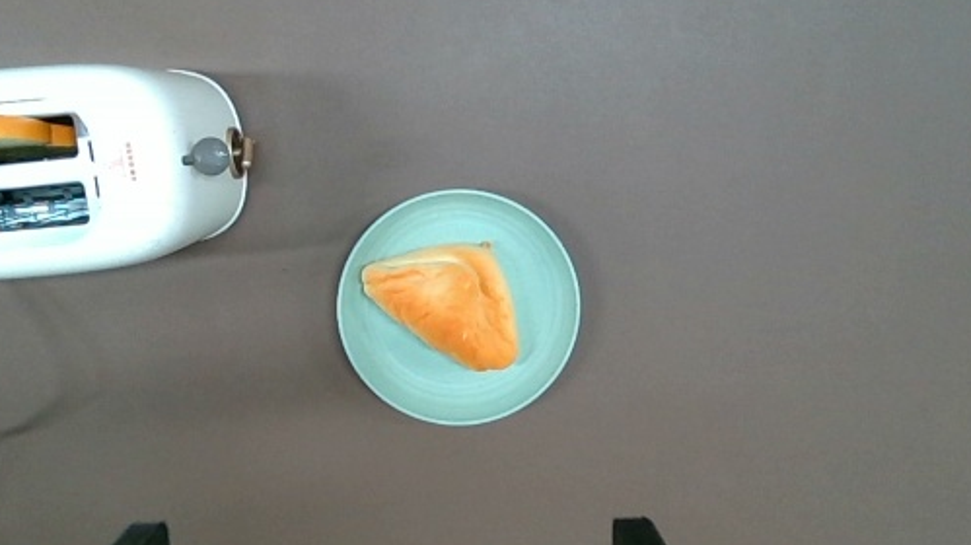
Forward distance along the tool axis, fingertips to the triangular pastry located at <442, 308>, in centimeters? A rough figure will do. 43
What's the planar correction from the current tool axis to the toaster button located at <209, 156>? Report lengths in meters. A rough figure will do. 0.14 to the left, then 0.07 up
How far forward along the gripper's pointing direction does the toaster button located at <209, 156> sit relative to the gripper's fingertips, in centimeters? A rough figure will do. 33
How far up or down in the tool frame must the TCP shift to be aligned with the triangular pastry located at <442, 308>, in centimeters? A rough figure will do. 4 down
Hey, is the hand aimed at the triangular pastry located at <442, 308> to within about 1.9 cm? nope
